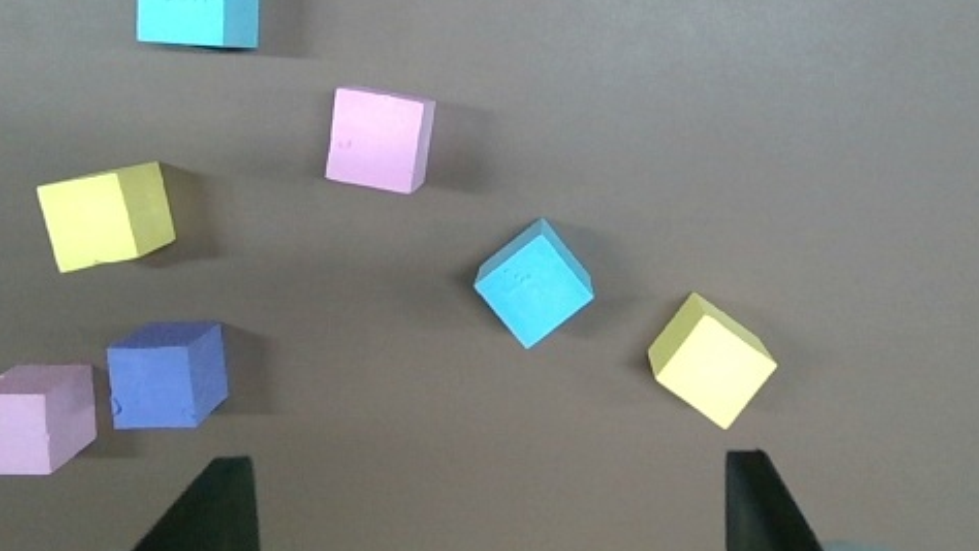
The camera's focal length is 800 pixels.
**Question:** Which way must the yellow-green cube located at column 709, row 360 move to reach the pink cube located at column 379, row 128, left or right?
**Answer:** Left

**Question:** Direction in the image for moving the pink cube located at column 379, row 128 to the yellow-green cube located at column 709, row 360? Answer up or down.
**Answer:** Down

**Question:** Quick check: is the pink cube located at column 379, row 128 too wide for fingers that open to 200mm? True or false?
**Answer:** False

